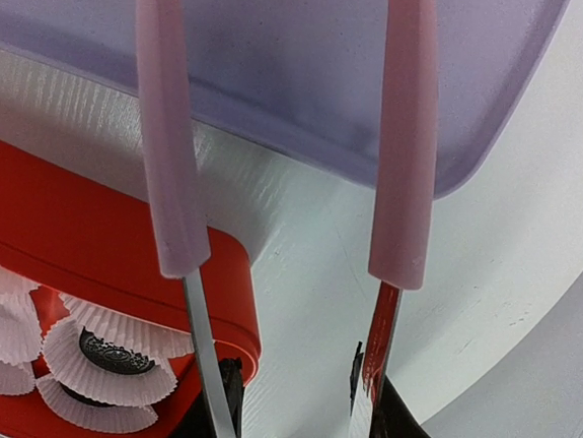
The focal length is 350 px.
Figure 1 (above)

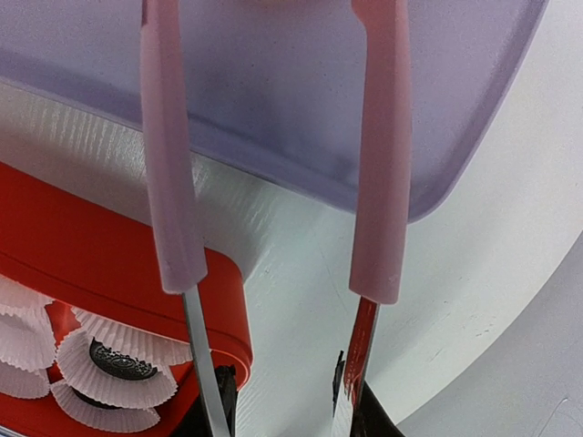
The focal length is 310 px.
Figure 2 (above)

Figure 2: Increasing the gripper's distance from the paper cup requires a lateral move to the right.
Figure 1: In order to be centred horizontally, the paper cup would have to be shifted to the right.
